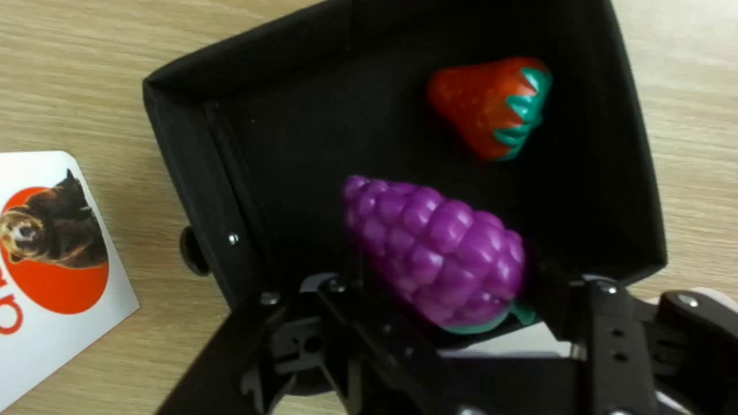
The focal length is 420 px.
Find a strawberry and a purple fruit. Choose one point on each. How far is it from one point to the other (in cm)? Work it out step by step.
Strawberry: at (488, 95), depth: about 17.4 cm
Purple fruit: at (441, 248), depth: about 14.1 cm
Difference across the image: about 6.5 cm
Depth difference = 17.4 - 14.1 = 3.3 cm
Distance = sqrt(difference across the image^2 + depth difference^2) = sqrt(6.5^2 + 3.3^2) = 7.3 cm
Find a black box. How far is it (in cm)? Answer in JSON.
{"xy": [288, 110], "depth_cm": 20.9}
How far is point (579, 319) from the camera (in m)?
0.117
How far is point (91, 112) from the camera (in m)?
0.210
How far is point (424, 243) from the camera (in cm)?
14.4
